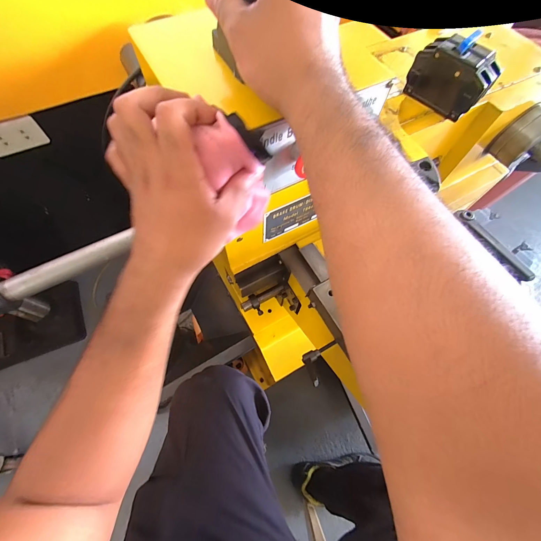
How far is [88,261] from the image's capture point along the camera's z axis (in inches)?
13.32

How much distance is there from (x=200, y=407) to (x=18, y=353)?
90.8cm

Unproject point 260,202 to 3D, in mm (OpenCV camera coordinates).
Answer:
(-10, -69, 276)

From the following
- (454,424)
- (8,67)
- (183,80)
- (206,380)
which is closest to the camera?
(454,424)

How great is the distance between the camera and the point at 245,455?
45.1 centimetres

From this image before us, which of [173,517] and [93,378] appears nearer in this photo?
[93,378]

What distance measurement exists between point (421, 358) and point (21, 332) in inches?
49.73

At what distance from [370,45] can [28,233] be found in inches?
40.72

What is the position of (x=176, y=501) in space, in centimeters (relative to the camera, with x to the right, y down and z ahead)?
(-13.3, 33.0, 39.0)

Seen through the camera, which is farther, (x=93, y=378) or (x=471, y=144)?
(x=471, y=144)

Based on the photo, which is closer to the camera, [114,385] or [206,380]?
[114,385]

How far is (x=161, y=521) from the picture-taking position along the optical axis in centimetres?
37.8

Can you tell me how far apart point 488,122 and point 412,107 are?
5.15 inches

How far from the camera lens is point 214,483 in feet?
1.332

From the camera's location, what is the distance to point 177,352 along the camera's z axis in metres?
0.688

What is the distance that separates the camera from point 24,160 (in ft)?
2.398

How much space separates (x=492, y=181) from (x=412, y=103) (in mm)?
333

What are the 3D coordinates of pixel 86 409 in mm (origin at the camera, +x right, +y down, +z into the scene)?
(-154, 117, 229)

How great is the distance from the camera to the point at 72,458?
0.726 ft

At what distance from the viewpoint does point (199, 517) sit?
37.7cm

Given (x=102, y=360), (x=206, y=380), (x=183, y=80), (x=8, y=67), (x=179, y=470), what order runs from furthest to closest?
(x=8, y=67), (x=206, y=380), (x=179, y=470), (x=183, y=80), (x=102, y=360)

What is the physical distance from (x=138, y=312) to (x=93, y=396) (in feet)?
0.281

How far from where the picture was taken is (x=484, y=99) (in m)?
0.406
